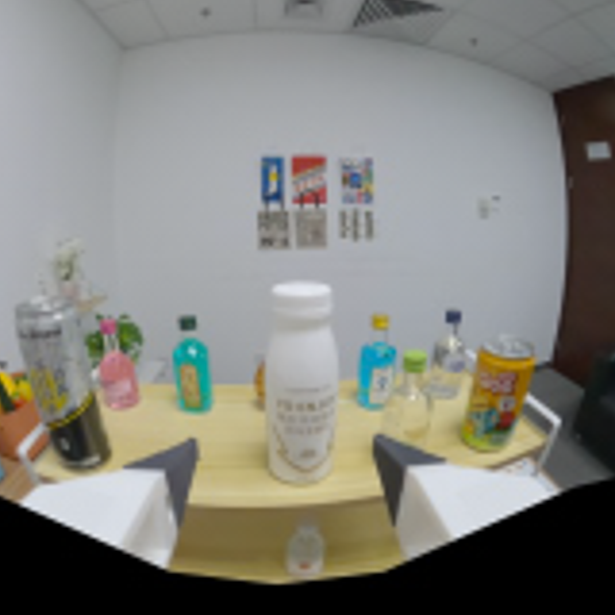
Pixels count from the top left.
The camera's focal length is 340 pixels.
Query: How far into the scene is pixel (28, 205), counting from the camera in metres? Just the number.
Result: 0.96
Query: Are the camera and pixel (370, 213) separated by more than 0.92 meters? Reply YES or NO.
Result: YES.
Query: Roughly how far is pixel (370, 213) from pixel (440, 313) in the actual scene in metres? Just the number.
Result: 0.85
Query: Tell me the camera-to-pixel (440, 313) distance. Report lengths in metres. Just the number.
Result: 2.23
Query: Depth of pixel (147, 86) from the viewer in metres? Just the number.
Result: 1.64
